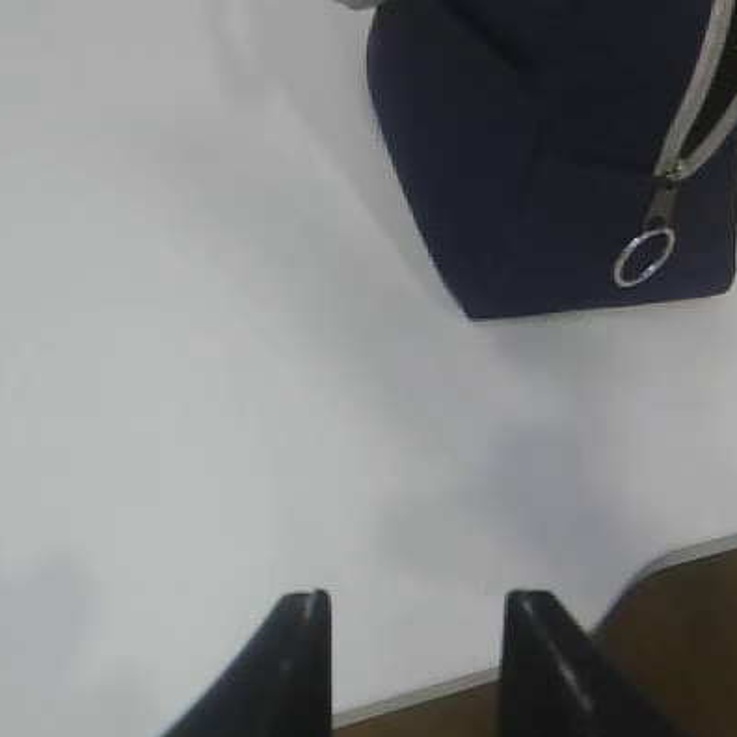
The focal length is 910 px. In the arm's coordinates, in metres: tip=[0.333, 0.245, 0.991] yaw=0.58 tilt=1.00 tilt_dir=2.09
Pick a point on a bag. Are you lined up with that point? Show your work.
Bag: at (548, 168)
Going straight down, the gripper lands: below the image
Error right in the image ≈ 0.069 m
Error up in the image ≈ 0.258 m
Image right, in the arm's axes = (cos(yaw), sin(yaw)) = (cos(0.58), sin(0.58)) = (0.836, 0.548)
Image up, in the arm's axes = (-sin(yaw), cos(yaw)) = (-0.548, 0.836)
Move = error right × image right + error up × image up = 0.069 × (0.836, 0.548) + 0.258 × (-0.548, 0.836) = (-0.084, 0.254) m
Target = tip + move = (0.333, 0.245) + (-0.084, 0.254) = (0.249, 0.499) m
Length of the move = √((-0.084)² + 0.254²) = 0.268 m
Lined up (within 0.02 m)? 0.268 ≥ 0.02, so no
